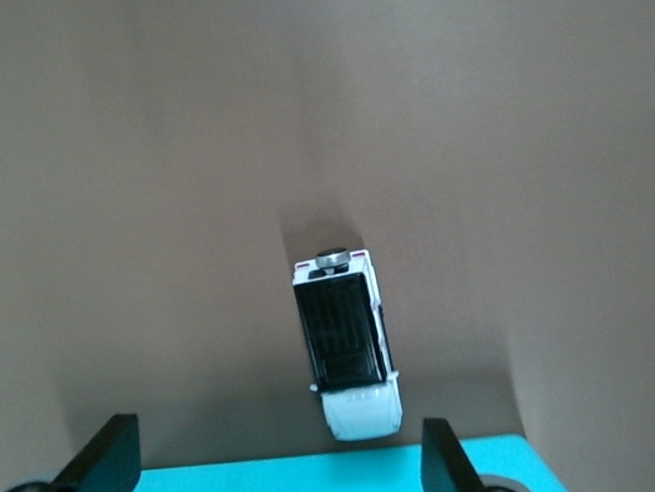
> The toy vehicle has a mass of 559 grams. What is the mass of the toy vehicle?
559 grams
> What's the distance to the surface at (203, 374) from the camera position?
34.9 cm
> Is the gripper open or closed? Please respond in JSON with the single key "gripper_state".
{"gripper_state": "open"}
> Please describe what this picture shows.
The picture shows a white toy off-road vehicle with a black roof on a plain brownish-grey surface, with two dark gripper fingers and a turquoise object at the lower edge.
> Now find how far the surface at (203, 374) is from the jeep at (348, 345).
12.4 cm
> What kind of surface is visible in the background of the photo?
A plain brownish-grey surface
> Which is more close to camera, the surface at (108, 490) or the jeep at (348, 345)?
The surface at (108, 490)
